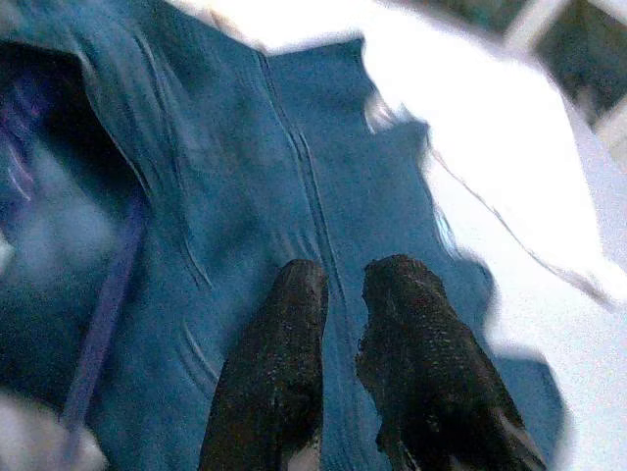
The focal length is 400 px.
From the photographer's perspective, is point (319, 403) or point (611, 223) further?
point (611, 223)

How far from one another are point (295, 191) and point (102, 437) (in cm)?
17.3

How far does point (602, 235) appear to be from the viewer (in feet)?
1.391

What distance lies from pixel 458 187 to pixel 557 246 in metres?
0.107

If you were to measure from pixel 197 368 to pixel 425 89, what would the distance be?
41.7cm

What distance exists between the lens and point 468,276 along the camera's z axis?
27.9cm

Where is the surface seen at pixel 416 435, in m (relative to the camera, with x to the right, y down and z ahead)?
(0.017, 0.032, 0.062)

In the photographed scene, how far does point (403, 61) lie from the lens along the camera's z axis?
51.4 centimetres

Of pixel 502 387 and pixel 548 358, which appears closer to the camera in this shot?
pixel 502 387

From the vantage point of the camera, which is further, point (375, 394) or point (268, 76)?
point (268, 76)

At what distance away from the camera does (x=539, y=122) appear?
1.790 feet

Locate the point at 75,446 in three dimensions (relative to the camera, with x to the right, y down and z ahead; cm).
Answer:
(-9.5, 8.7, 15.9)

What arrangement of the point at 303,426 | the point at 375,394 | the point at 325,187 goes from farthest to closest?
1. the point at 325,187
2. the point at 375,394
3. the point at 303,426

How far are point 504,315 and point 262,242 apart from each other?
198 millimetres

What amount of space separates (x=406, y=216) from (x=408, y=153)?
0.069 m

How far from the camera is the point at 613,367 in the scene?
31.1 cm

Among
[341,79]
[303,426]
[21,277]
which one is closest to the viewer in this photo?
[303,426]

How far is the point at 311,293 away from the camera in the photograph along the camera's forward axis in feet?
0.269

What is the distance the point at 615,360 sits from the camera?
31.6cm

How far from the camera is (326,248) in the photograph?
0.256 metres

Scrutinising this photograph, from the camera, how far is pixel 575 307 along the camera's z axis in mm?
341

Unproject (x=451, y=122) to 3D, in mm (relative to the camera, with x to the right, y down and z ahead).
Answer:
(157, -123, 445)

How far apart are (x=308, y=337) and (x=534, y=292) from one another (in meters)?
0.328
